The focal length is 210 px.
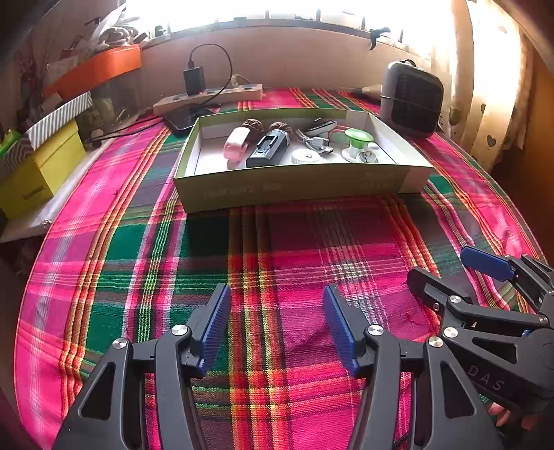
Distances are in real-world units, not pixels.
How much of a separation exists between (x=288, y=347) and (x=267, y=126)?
255 mm

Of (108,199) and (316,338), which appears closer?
(316,338)

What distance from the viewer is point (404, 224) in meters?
0.16

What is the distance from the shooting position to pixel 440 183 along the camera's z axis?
211mm

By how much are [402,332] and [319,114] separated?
0.880ft

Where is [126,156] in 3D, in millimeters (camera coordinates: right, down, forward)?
(-227, -118, 248)

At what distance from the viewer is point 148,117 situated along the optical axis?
384mm

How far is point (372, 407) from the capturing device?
3.9 cm

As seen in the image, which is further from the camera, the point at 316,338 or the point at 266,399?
the point at 316,338

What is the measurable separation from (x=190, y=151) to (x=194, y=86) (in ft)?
1.05

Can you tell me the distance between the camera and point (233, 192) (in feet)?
0.52

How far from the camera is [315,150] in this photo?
229mm

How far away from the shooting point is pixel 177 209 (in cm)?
17.3

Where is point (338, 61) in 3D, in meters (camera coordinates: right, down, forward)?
(0.176, -0.499, 0.442)

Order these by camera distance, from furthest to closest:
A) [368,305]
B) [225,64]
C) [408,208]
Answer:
[225,64] → [408,208] → [368,305]

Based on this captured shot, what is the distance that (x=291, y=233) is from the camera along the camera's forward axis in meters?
0.16

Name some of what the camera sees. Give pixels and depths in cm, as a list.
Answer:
- pink case [236,143]: 20.0 cm
- shallow green-and-white cardboard box [301,185]: 16.4 cm
- charger [194,81]: 35.4 cm
- white disc [305,156]: 20.1 cm
- phone [187,119]: 29.7 cm

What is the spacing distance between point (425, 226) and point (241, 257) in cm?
16.3
